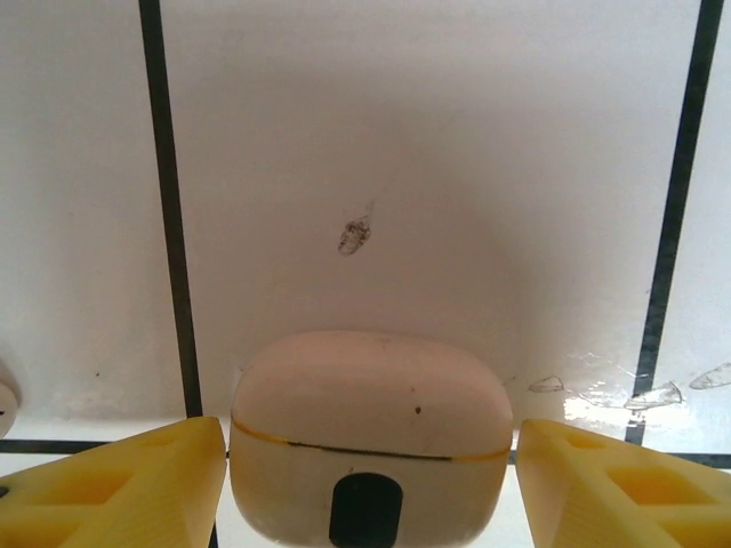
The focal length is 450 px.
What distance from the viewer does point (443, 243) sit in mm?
91

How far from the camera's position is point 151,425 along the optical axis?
0.105 meters

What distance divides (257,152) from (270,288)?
28 mm

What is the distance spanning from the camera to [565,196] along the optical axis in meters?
0.088

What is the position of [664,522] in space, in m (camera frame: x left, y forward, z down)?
(-0.036, 0.054, 0.030)

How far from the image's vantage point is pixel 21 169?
0.297 ft

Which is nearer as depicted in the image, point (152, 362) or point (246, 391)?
point (246, 391)

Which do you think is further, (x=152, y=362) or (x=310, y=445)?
(x=152, y=362)

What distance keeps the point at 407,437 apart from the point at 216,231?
55 mm

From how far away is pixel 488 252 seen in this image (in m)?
0.091

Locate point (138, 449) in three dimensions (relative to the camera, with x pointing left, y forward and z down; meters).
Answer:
(0.035, 0.071, 0.027)

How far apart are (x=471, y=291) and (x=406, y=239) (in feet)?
0.057

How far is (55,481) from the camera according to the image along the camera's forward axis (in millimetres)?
62

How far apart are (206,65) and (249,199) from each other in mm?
26

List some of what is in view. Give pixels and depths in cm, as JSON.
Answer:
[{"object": "cream rounded charging case", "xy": [371, 422], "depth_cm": 6.9}]

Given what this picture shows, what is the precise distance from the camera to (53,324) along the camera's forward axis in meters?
0.099

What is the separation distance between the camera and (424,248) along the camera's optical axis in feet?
0.300

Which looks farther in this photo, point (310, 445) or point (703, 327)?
point (703, 327)
